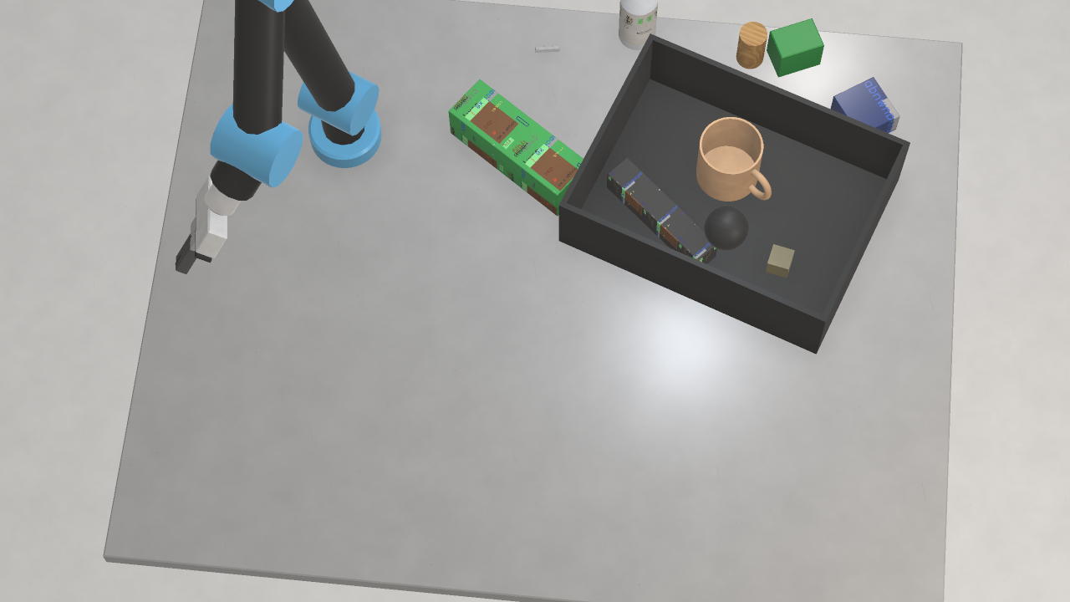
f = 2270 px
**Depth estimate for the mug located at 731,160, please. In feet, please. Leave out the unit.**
10.8

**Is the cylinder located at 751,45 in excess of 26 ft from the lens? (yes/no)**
No.

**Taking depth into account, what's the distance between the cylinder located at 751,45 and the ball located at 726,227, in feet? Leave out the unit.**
1.0

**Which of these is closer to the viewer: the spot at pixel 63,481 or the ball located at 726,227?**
ball located at 726,227

